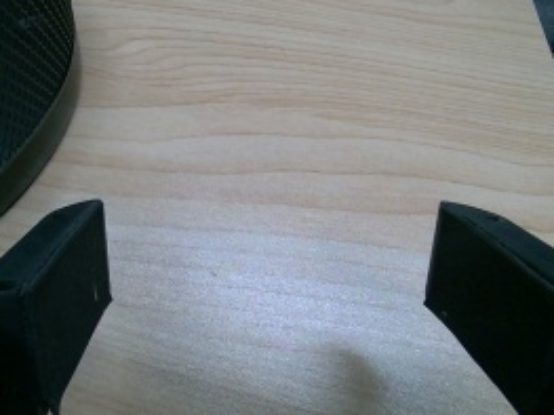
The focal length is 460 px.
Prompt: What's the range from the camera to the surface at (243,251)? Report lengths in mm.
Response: 132mm

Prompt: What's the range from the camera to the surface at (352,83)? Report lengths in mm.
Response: 180mm

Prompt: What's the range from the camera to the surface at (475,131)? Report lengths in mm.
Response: 175mm

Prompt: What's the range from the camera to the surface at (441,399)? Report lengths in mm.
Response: 119mm

